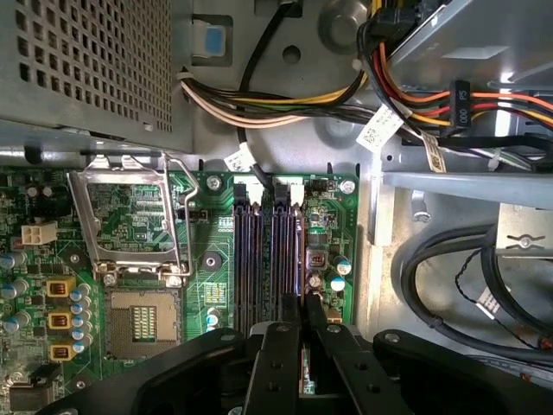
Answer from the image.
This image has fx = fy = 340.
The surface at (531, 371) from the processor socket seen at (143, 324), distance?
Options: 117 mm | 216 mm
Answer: 216 mm
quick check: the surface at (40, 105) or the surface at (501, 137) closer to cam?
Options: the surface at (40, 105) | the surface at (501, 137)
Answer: the surface at (40, 105)
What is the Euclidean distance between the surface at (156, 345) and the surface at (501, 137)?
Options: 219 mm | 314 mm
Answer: 219 mm
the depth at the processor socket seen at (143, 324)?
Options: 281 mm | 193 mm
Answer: 193 mm
